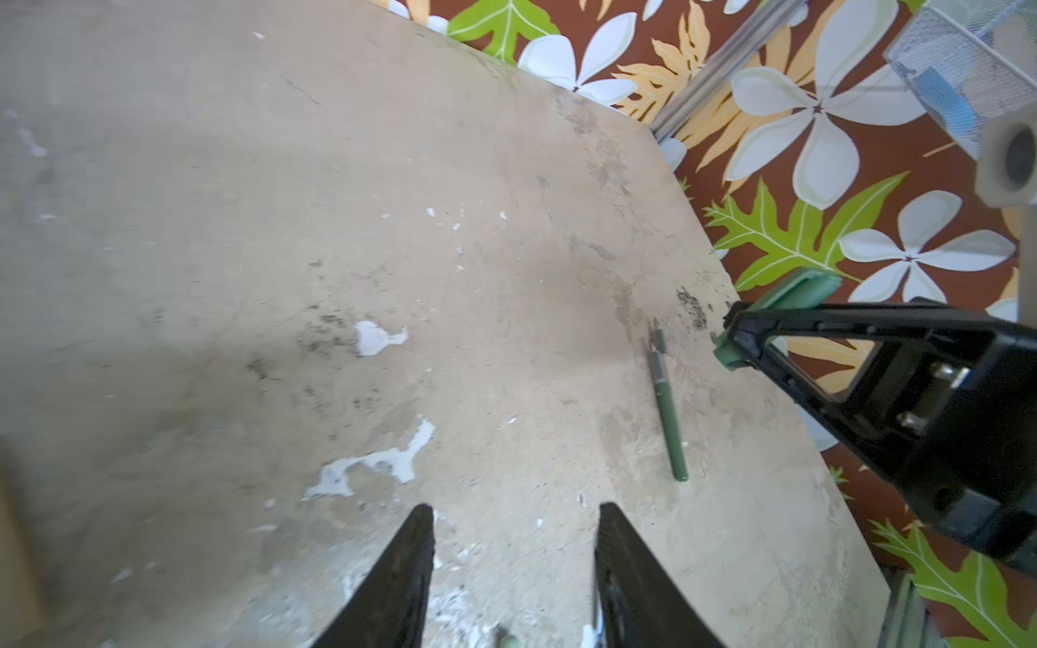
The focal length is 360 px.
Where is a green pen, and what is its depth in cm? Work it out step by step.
Position in the image: (664, 395)
Endpoints: (653, 330), (679, 481)
Size in the image = √((679 − 653)² + (481 − 330)²) = 153 px
Physical size ≈ 13.7 cm
Distance = focal length × physical size / size in the image = 360 × 13.7 / 153 = 32.2 cm
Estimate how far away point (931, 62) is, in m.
0.371
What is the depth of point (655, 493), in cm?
29.1
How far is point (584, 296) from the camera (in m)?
0.342
